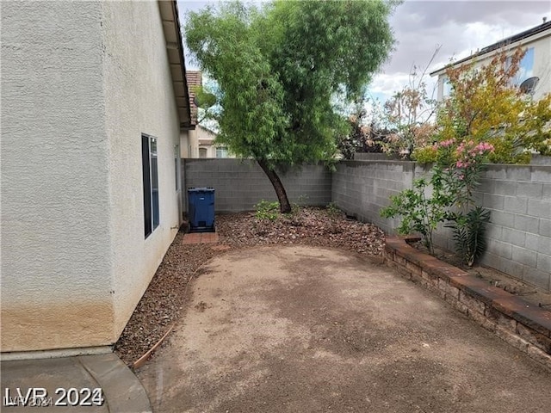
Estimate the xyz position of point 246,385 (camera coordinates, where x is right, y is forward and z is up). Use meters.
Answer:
(-0.23, 2.81, -1.40)

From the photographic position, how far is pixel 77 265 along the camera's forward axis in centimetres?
314

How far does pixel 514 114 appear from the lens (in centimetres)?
591

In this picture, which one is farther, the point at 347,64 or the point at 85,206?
the point at 347,64

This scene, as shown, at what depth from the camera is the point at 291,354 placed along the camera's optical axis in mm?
3268

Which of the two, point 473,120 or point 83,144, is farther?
point 473,120

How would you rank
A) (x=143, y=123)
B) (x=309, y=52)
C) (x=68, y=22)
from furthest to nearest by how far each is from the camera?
(x=309, y=52)
(x=143, y=123)
(x=68, y=22)

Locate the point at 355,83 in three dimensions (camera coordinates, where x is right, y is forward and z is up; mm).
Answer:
(2071, 9250, 3178)

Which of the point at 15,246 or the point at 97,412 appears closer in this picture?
the point at 97,412

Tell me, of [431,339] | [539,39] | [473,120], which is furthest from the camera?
[539,39]

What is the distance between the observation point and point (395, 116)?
37.1 feet

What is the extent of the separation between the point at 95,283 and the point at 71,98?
1.59 m

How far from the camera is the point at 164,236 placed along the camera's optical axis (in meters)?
6.47

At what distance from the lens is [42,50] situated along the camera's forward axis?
116 inches

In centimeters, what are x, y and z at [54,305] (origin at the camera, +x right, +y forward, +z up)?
(-193, 314, -87)

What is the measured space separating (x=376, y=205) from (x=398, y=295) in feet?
13.7

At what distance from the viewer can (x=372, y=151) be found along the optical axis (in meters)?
12.4

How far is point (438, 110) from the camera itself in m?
9.15

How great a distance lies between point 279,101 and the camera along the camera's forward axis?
8602mm

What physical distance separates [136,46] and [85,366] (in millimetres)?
3586

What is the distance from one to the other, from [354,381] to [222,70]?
716 cm

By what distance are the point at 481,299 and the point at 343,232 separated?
4.70m

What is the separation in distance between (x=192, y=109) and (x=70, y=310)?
1014cm
